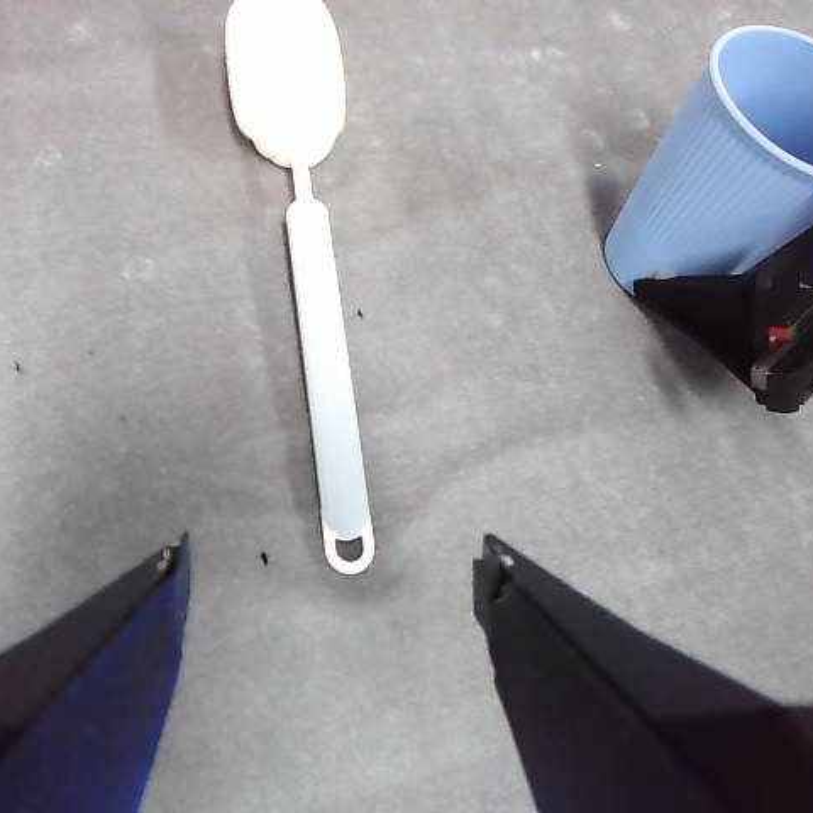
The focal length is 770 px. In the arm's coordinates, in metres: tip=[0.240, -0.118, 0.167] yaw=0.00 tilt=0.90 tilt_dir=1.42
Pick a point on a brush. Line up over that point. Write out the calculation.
Brush: pixel (326, 373)
Going straight down, the gripper lands at: (254, 710)
Gap right in the picture ≈ 0.021 m
Gap up in the picture ≈ 0.125 m
Picture right, in the arm's axes = (cos(yaw), sin(yaw)) = (cos(0.00), sin(0.00)) = (1.000, 0.000)
Picture up, in the arm's axes = (-sin(yaw), cos(yaw)) = (0.000, 1.000)
Move = gap right × picture right + gap up × picture up = 0.021 × (1.000, 0.000) + 0.125 × (0.000, 1.000) = (0.021, 0.125) m
New position = tip + move = (0.240, -0.118) + (0.021, 0.125) = (0.261, 0.007) m
Distance to move = √(0.021² + 0.125²) = 0.127 m
Lined up before the move (within 0.02 m)? 0.127 ≥ 0.02, so no
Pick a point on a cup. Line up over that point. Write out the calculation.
Cup: pixel (729, 170)
Going straight down, the gripper lands at: (254, 710)
Gap right in the picture ≈ 0.164 m
Gap up in the picture ≈ 0.182 m
Picture right, in the arm's axes = (cos(yaw), sin(yaw)) = (cos(0.00), sin(0.00)) = (1.000, 0.000)
Picture up, in the arm's axes = (-sin(yaw), cos(yaw)) = (0.000, 1.000)
Move = gap right × picture right + gap up × picture up = 0.164 × (1.000, 0.000) + 0.182 × (0.000, 1.000) = (0.164, 0.182) m
New position = tip + move = (0.240, -0.118) + (0.164, 0.182) = (0.404, 0.064) m
Distance to move = √(0.164² + 0.182²) = 0.245 m
Lined up before the move (within 0.02 m)? 0.245 ≥ 0.02, so no
